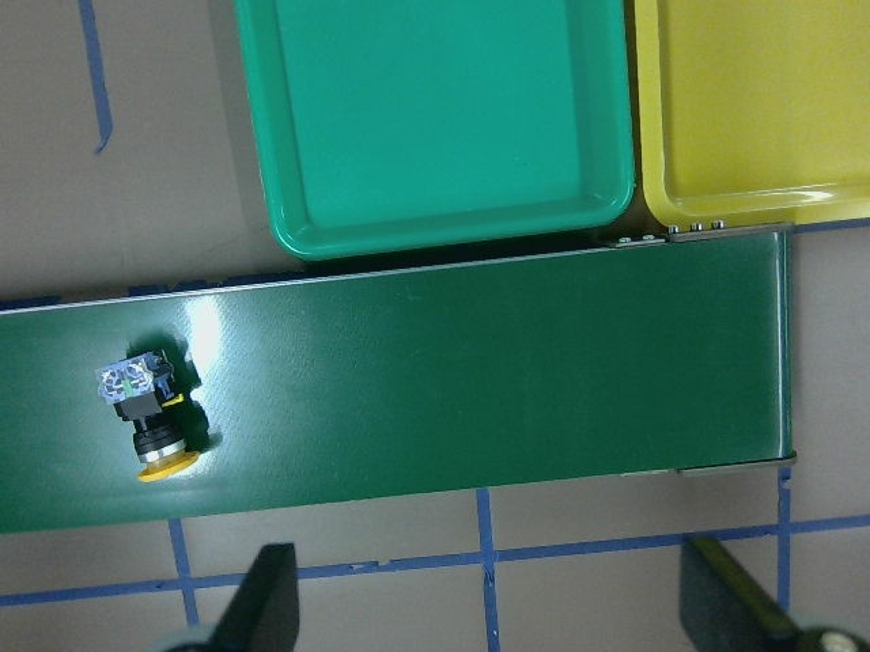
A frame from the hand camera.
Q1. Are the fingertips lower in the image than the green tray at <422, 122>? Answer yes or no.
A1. yes

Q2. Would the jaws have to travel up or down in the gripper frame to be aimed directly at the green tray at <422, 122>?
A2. up

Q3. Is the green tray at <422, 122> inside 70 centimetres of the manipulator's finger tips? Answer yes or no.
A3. yes

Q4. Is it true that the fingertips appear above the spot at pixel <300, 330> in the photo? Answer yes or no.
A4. no

